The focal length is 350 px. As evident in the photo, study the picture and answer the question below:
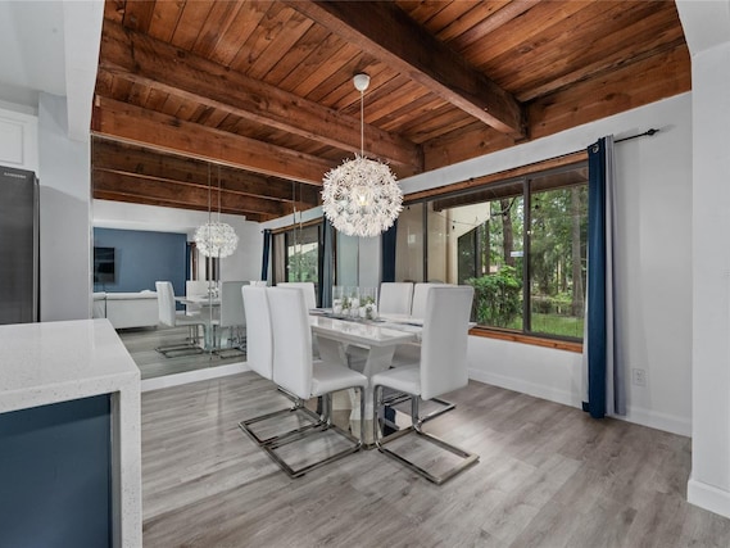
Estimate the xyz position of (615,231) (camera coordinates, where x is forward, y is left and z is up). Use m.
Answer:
(2.81, -1.96, 0.33)

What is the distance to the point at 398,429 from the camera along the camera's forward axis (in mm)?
2640

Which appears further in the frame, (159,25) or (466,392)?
(466,392)

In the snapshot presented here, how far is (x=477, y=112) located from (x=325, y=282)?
303 cm

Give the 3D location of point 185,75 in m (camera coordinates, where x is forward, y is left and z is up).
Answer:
(2.41, 1.23, 1.36)

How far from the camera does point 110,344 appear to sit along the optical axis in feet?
3.33

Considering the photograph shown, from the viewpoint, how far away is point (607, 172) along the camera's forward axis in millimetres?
2779

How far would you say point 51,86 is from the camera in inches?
97.5

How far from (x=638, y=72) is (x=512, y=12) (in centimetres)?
140

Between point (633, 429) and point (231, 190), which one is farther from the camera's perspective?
point (231, 190)

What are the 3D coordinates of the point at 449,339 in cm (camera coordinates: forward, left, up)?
(219, -52, -40)

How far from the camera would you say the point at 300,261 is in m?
4.89

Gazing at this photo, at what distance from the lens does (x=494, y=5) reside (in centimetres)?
202

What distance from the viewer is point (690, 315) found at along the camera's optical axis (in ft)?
8.35

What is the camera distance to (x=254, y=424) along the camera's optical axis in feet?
8.78

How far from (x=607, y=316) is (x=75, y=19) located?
3575 millimetres

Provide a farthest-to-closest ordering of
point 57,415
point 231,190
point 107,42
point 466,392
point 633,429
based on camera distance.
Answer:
point 231,190 > point 466,392 > point 633,429 > point 107,42 > point 57,415

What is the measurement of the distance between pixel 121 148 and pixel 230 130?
3.45 feet

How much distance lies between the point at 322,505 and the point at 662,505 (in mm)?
1704

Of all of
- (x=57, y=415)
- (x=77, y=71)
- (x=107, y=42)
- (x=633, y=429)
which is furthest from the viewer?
(x=633, y=429)

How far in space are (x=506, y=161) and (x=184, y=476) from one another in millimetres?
3697

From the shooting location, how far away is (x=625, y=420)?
9.12ft

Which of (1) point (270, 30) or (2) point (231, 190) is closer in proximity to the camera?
(1) point (270, 30)
